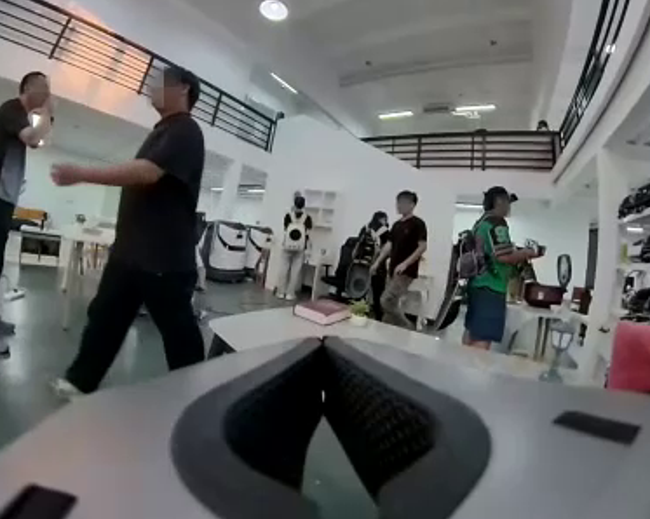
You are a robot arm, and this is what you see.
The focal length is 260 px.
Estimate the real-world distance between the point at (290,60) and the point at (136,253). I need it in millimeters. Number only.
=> 5938
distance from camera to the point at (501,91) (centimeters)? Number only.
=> 501
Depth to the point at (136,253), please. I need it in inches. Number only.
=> 35
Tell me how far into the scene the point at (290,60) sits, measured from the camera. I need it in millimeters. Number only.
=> 4822
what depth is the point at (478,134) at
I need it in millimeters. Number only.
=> 4561
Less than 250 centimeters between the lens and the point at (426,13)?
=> No
